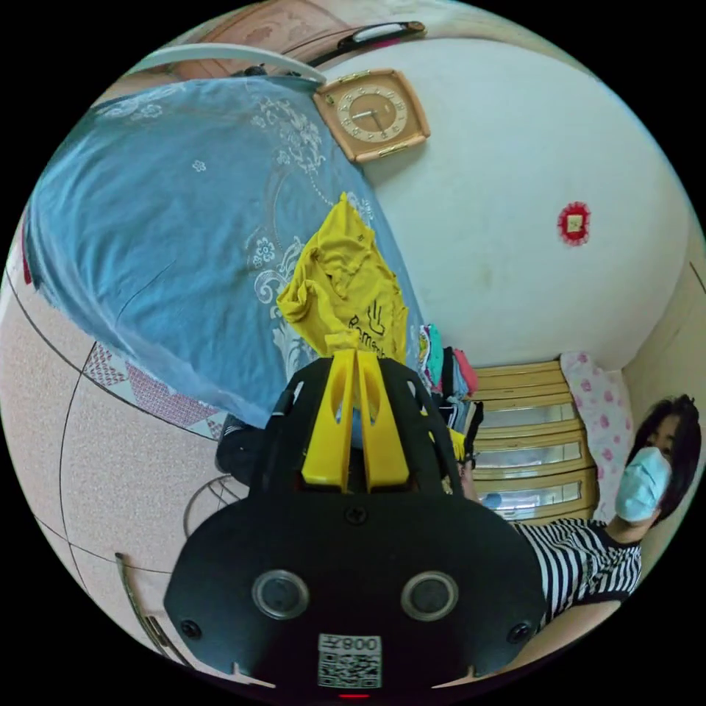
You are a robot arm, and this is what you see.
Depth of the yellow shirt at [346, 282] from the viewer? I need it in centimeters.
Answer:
74.5
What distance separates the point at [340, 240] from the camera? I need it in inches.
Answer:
27.0
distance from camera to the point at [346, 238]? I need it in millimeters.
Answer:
723
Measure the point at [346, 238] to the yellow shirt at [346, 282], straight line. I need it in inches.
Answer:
7.2
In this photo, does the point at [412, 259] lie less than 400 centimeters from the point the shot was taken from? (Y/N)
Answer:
Y
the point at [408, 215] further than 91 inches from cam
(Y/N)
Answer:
N
